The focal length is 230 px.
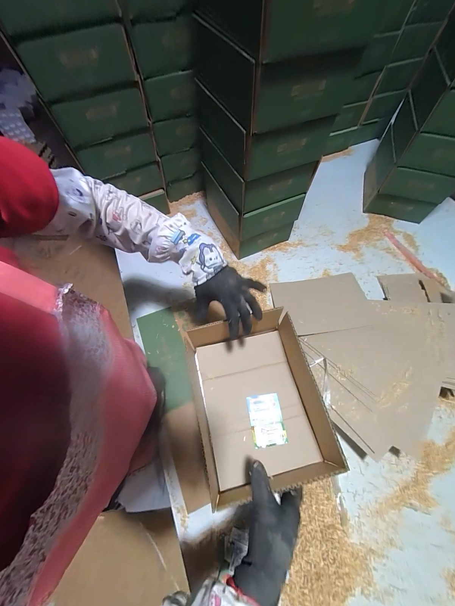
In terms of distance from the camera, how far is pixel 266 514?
0.273 meters

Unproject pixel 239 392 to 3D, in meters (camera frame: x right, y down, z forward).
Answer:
(0.023, 0.174, 0.443)

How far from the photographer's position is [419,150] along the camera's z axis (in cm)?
64.7

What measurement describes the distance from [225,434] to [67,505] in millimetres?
265

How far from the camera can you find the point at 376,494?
0.456 metres

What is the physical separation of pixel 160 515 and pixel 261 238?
1.317 meters

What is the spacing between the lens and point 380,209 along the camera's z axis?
0.814 metres

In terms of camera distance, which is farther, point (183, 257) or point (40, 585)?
point (183, 257)

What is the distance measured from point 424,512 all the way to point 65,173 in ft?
2.762

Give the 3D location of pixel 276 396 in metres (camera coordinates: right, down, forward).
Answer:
(0.094, 0.181, 0.438)

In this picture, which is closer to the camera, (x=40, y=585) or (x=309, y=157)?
(x=40, y=585)

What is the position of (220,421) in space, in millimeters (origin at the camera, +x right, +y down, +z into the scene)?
(-14, 219, 421)

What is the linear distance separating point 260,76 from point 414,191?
0.688 meters

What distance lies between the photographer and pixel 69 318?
0.694ft

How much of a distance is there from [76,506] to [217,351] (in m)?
0.302

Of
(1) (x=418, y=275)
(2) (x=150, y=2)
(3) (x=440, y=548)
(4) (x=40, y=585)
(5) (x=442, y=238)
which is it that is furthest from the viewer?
(5) (x=442, y=238)

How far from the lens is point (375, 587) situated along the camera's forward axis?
39.8 centimetres

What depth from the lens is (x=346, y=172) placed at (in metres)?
0.942

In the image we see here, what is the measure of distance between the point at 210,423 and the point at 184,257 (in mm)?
304

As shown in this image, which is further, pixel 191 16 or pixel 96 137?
pixel 96 137

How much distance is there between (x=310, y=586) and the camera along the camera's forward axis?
38.8 centimetres

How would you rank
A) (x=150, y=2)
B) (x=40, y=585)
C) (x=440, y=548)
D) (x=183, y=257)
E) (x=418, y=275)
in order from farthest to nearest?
(x=418, y=275)
(x=150, y=2)
(x=440, y=548)
(x=183, y=257)
(x=40, y=585)

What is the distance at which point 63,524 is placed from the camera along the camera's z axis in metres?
0.193
